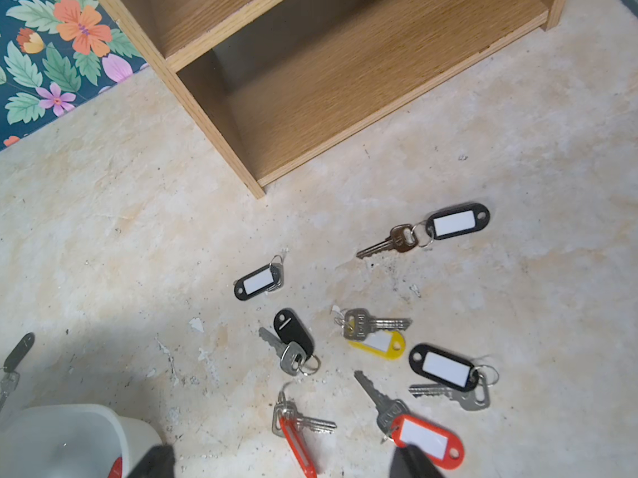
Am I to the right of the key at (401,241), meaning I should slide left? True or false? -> False
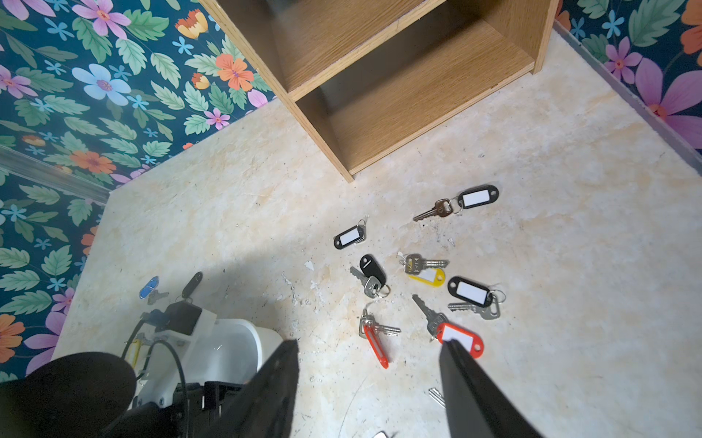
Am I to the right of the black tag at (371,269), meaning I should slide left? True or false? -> False
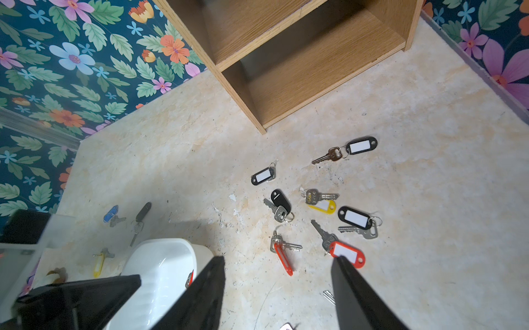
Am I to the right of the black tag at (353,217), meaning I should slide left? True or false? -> False
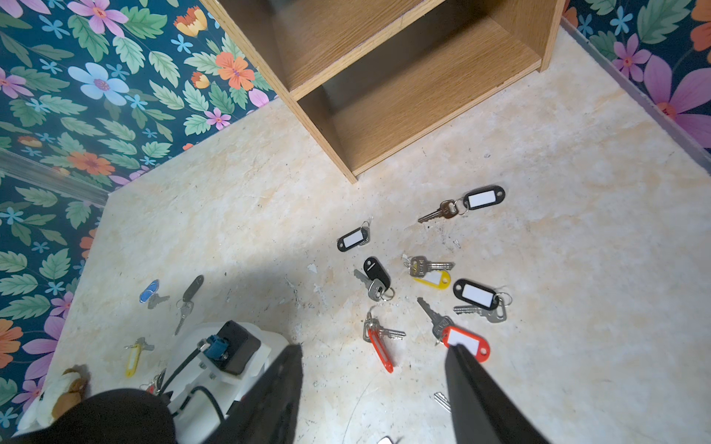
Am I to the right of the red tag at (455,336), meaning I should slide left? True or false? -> False
